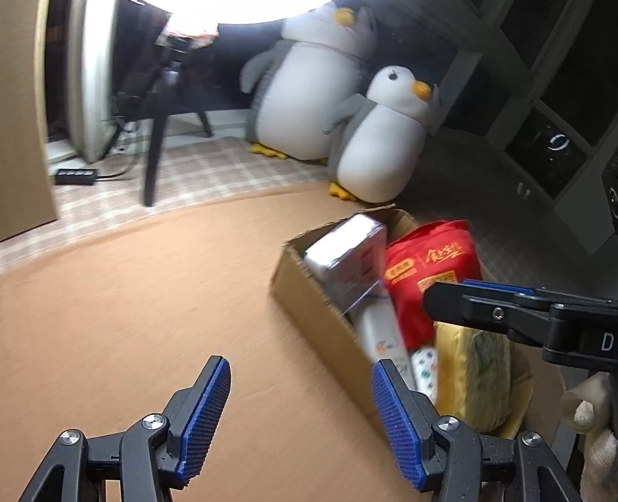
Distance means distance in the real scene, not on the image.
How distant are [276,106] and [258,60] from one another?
8.3cm

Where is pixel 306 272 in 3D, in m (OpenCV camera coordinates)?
(-0.002, 0.016, 0.231)

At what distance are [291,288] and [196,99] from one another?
0.383 m

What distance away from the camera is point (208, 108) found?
465mm

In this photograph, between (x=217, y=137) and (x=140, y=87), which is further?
(x=217, y=137)

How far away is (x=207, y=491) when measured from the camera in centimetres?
15.3

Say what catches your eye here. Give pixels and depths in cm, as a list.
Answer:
- black tripod (157, 144): 29.9 cm
- open cardboard box (315, 301): 23.3 cm
- red pouch (433, 262): 26.9 cm
- silver tin (347, 262): 22.7 cm
- white bottle (381, 336): 25.1 cm
- yellow packet (472, 370): 19.8 cm

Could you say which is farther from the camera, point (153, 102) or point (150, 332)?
point (153, 102)

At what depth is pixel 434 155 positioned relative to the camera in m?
0.756

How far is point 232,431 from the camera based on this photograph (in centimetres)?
19.1

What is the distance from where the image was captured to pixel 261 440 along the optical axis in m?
0.193

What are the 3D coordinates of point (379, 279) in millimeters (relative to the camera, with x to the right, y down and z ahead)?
(67, 26, 283)

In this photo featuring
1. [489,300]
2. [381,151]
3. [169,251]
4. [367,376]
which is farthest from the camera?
[381,151]

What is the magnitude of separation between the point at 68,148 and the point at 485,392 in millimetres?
570

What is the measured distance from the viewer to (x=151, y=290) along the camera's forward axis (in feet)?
0.809

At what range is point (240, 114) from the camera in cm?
49.8

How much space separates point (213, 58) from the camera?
39.8 cm
